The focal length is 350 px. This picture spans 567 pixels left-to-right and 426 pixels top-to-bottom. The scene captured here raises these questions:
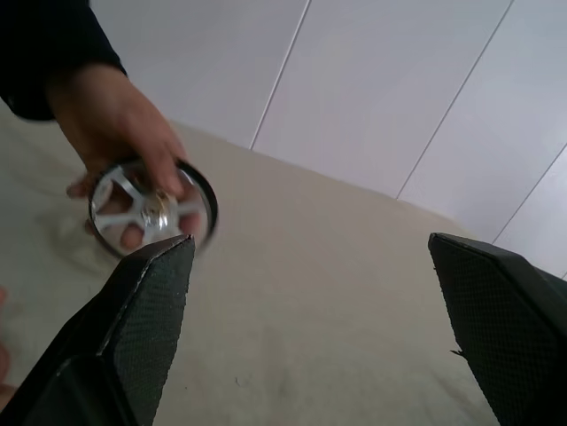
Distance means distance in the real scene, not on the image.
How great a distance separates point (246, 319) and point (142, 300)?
0.200 metres

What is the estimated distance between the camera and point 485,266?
75mm

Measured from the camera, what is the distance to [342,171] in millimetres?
796

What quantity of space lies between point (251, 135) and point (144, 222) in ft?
1.602

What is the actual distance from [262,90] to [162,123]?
448 mm

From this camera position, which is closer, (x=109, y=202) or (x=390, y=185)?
(x=109, y=202)

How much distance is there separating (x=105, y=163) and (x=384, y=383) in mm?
255

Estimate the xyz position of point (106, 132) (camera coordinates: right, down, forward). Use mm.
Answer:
(-118, -53, 227)

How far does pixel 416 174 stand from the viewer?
2.794 feet

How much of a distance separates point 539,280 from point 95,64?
257 mm

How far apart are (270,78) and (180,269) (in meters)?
0.618

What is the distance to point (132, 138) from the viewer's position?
0.223 metres

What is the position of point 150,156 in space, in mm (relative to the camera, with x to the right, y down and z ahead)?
(-87, -37, 223)

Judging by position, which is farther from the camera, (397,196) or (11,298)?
(397,196)

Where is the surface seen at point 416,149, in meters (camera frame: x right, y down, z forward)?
(0.306, -0.150, 0.817)

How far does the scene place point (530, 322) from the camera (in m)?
0.062

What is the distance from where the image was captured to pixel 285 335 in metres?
0.261

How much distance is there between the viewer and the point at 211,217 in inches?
10.09

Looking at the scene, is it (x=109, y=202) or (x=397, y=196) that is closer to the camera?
(x=109, y=202)

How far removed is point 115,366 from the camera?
59mm

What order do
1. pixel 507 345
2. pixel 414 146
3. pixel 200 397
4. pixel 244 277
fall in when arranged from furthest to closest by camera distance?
pixel 414 146, pixel 244 277, pixel 200 397, pixel 507 345

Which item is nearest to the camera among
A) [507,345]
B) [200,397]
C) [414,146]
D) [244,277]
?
[507,345]

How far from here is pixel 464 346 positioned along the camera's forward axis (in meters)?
0.087
